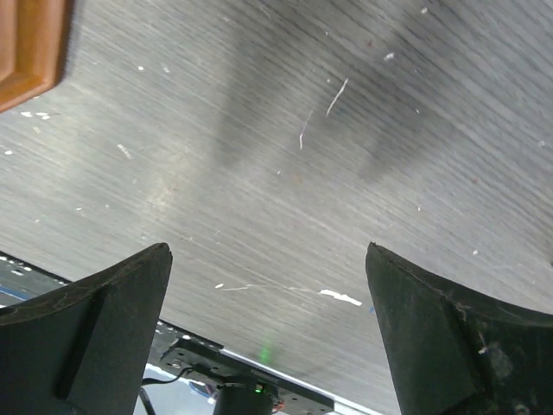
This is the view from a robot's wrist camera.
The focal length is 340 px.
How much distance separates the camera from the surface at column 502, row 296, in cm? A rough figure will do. Around 21 cm
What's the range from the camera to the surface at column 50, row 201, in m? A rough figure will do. Around 0.22 m
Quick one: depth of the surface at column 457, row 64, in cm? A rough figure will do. Around 12 cm
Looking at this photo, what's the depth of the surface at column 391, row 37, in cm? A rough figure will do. Around 12 cm
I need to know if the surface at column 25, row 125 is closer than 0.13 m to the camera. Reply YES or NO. NO
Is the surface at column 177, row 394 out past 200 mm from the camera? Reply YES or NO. YES
